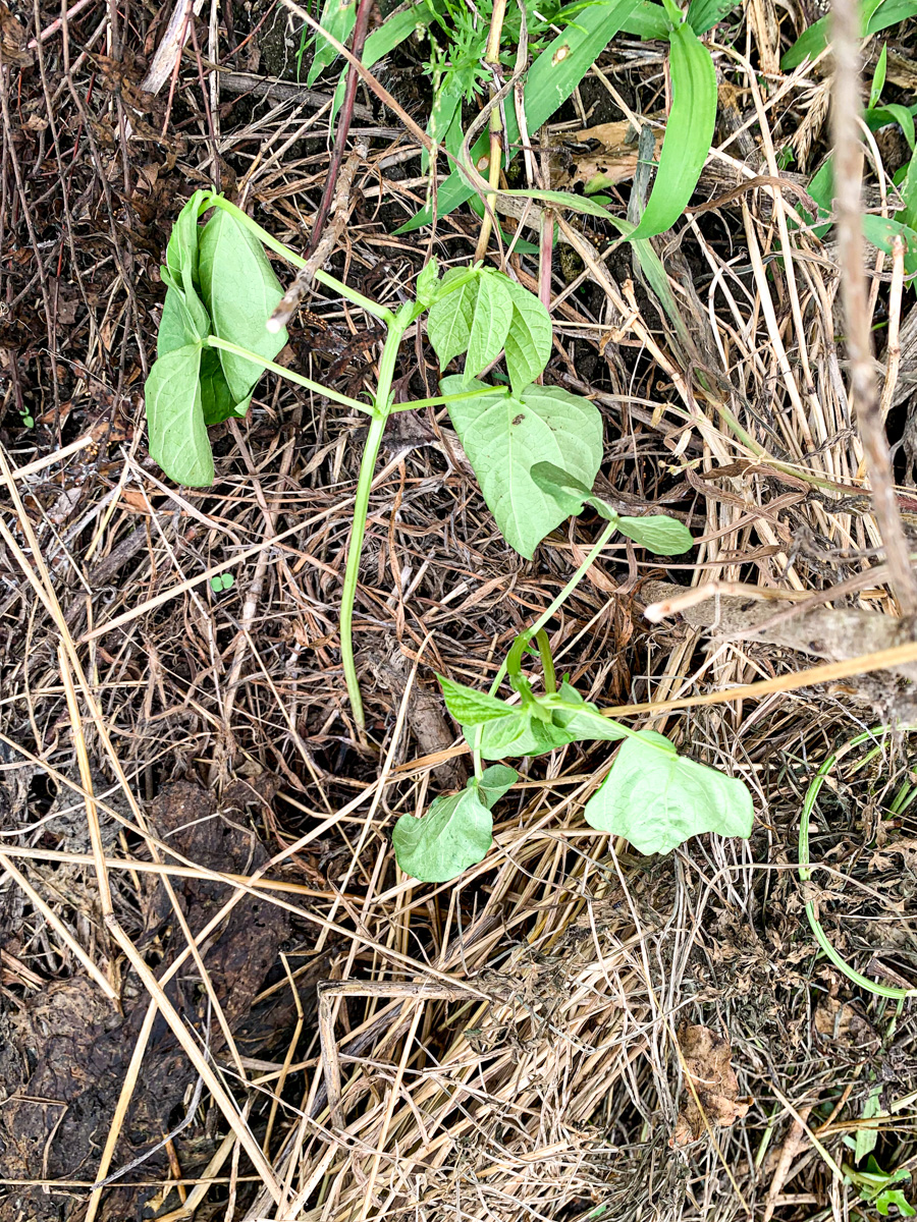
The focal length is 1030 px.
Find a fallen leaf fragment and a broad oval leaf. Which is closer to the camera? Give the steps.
Fallen leaf fragment: at (707, 1086), depth: about 38.9 cm
Broad oval leaf: at (681, 132), depth: about 31.8 cm
Compare the depths: 31.8 < 38.9
Closer to the camera: broad oval leaf
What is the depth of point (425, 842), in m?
0.347
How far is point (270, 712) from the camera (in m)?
0.392
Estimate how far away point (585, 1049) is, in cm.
38.2
